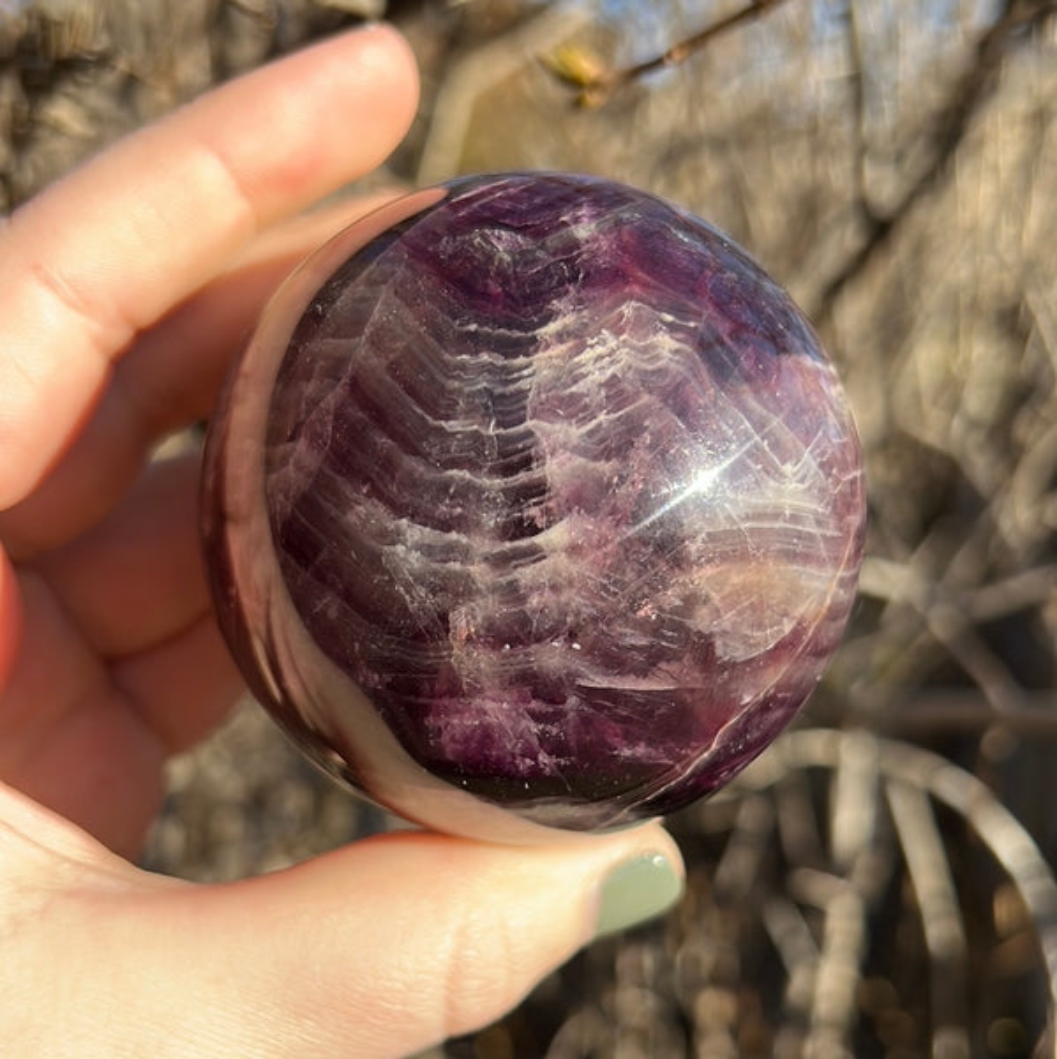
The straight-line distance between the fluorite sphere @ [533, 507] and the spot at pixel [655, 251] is 3.2 centimeters.
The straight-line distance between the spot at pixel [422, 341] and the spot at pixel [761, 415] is 3.5 centimeters.
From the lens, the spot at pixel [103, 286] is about 23.6 centimeters away.
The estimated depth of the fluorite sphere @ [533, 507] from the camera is 17.1 centimeters.
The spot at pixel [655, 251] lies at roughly 18.2 centimeters from the camera.
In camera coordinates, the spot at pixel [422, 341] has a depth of 17.6 centimeters.
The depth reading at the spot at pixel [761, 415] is 17.7 centimeters.
